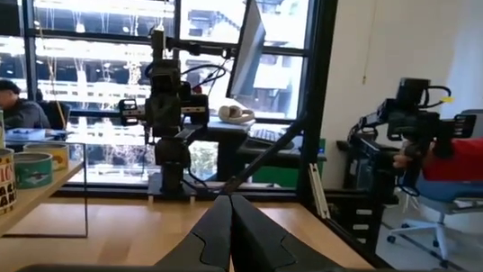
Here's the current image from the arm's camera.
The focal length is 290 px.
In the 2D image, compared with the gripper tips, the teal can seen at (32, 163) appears higher.
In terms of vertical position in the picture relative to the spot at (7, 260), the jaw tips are further up.
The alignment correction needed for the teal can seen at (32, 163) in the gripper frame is 22.0 cm to the left and 7.6 cm down.
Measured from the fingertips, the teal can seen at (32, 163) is 33.4 cm away.
